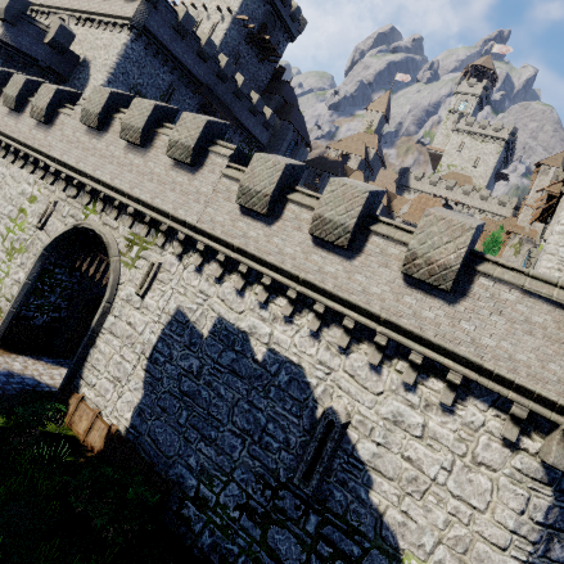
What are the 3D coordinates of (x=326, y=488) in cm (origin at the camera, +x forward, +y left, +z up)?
(1155, -122, -538)

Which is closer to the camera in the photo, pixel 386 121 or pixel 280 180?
pixel 280 180

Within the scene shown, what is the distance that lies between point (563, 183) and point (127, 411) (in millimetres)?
25597

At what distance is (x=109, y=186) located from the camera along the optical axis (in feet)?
55.7

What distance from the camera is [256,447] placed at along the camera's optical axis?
12.6m

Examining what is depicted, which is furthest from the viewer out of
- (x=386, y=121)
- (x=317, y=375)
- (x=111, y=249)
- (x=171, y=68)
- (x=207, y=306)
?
(x=386, y=121)

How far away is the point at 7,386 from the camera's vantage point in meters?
16.4

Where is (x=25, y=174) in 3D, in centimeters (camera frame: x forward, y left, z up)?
(2069, 1287, 551)

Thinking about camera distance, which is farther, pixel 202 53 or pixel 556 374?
pixel 202 53

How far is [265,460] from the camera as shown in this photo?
1245 cm

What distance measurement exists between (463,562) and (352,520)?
103 inches

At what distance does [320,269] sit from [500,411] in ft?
18.9

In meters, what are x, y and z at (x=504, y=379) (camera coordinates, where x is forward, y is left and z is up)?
(9.68, -5.19, -2.22)

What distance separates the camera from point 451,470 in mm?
10323

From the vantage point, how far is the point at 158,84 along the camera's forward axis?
33.0m

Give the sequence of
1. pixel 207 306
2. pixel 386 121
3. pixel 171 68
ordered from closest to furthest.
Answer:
pixel 207 306, pixel 171 68, pixel 386 121

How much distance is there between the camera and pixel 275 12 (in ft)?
152

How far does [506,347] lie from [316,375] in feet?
16.7

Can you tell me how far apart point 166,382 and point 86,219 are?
832 cm

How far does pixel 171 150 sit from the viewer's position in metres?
15.3

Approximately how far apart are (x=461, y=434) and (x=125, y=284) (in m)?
12.4

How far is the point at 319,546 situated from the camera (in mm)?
11402
